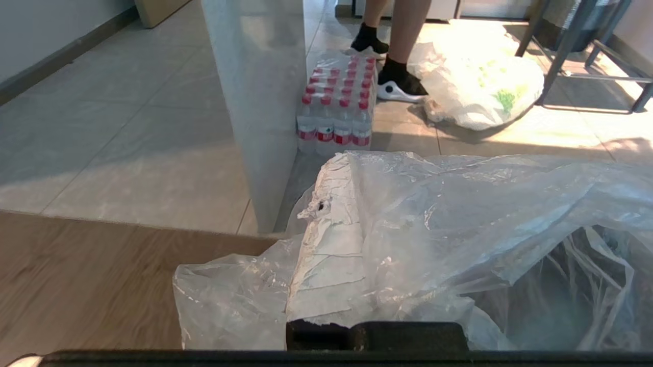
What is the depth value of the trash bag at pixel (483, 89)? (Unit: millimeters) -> 1217 millimeters
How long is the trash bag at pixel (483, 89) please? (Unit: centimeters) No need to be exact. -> 48 centimeters
